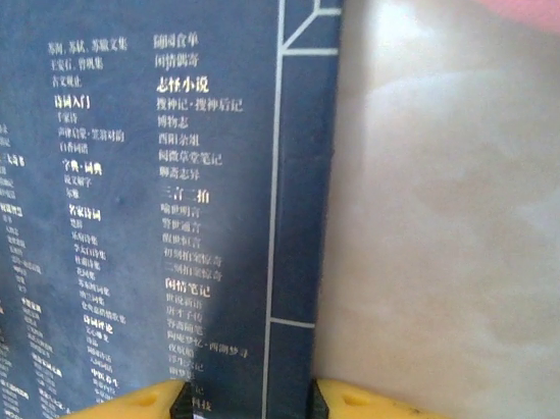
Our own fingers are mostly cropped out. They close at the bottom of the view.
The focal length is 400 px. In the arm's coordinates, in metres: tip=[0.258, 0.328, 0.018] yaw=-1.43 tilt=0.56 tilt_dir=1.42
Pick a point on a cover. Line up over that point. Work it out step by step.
Cover: pixel (124, 203)
Spot straight below the gripper: (249, 399)
Gap right in the picture ≈ -0.029 m
Gap up in the picture ≈ 0.045 m
Picture right, in the arm's axes = (cos(yaw), sin(yaw)) = (cos(-1.43), sin(-1.43)) = (0.140, -0.990)
Picture up, in the arm's axes = (-sin(yaw), cos(yaw)) = (0.990, 0.140)
Move = gap right × picture right + gap up × picture up = -0.029 × (0.140, -0.990) + 0.045 × (0.990, 0.140) = (0.040, 0.035) m
Target = tip + move = (0.258, 0.328) + (0.040, 0.035) = (0.298, 0.363) m
Distance to move = √(0.040² + 0.035²) = 0.053 m
Lined up before the move (within 0.02 m)? 0.053 ≥ 0.02, so no
